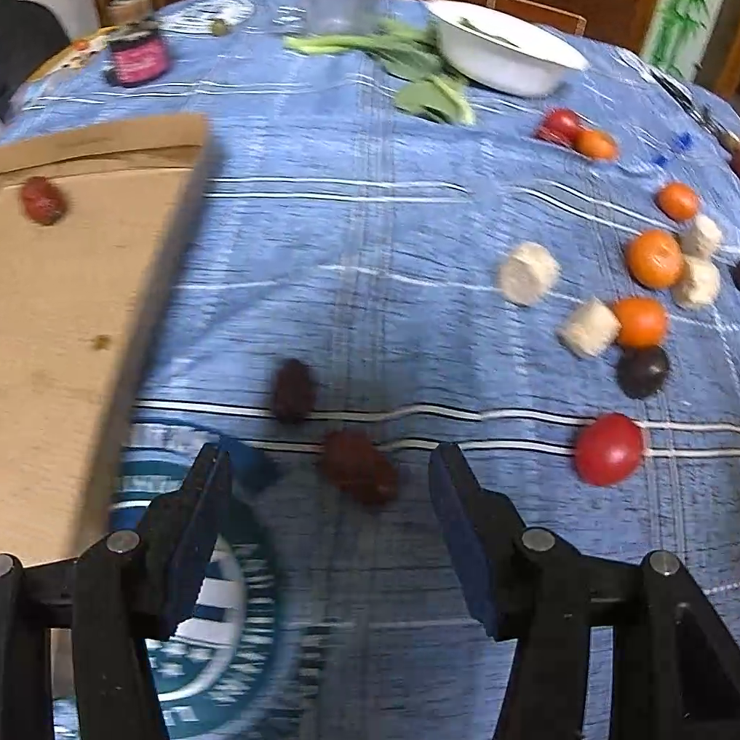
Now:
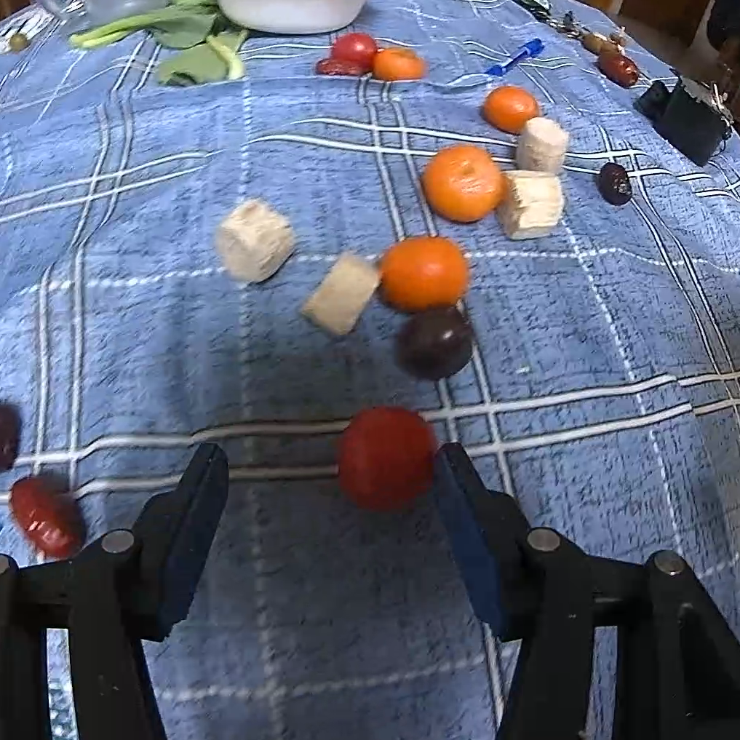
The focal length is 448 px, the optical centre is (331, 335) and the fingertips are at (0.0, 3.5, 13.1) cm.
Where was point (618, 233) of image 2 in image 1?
out of view
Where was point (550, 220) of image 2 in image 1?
[708, 299]
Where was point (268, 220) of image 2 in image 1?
[550, 262]
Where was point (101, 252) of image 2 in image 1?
[401, 251]
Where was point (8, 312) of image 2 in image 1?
[306, 282]
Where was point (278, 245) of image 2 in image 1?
[552, 282]
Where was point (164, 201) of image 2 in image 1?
[449, 222]
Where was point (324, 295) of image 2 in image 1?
[587, 327]
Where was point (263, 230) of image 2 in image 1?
[549, 269]
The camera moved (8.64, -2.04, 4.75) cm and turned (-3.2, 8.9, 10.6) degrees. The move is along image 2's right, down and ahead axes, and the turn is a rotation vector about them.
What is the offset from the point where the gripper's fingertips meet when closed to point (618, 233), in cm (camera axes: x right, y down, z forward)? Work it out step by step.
Match in image 1: out of view, so can't triangulate
Estimated depth ≈ 20.1 cm
Right of the camera ≈ 15.5 cm
Down from the camera ≈ -5.5 cm
Offset = (right, down, depth) − fingertips = (15.5, -5.5, 20.1) − (0.0, 3.5, 13.1) = (15.5, -9.0, 7.0) cm
Between the fingers? no
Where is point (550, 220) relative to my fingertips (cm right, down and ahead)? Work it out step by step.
Match in image 1: (708, 299)
Lens distortion: too large to triangulate
Estimated depth ≈ 17.7 cm
Right of the camera ≈ 9.7 cm
Down from the camera ≈ -5.1 cm
Offset = (right, down, depth) − fingertips = (9.7, -5.1, 17.7) − (0.0, 3.5, 13.1) = (9.7, -8.6, 4.6) cm
Between the fingers? no
